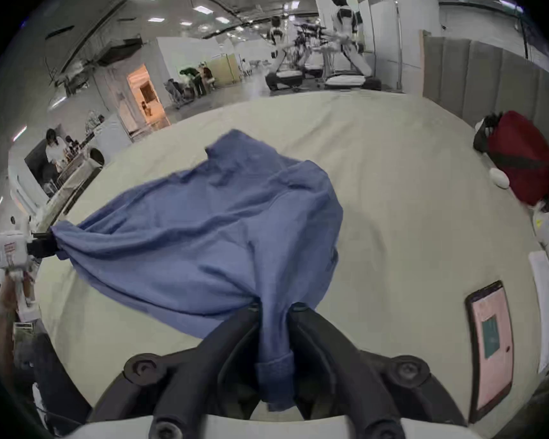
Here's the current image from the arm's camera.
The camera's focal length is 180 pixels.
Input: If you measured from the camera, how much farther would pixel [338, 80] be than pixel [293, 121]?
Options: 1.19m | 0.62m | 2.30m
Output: 1.19m
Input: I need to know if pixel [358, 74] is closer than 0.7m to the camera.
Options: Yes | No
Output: No
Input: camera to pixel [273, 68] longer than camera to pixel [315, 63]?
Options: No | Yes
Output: No
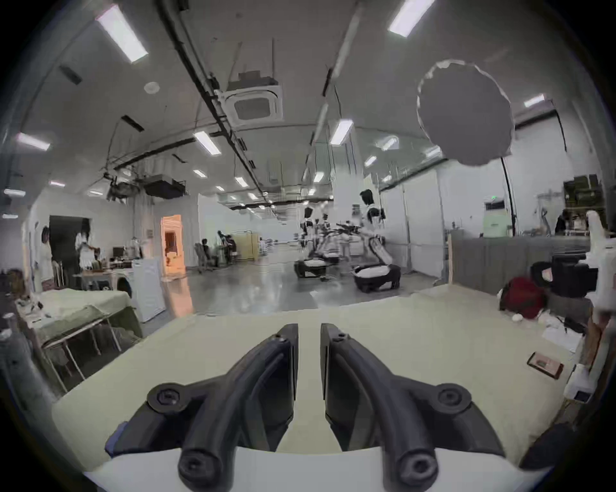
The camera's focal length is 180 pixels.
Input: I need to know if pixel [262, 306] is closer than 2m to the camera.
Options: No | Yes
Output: No
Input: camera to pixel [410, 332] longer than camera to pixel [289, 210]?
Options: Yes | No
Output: No
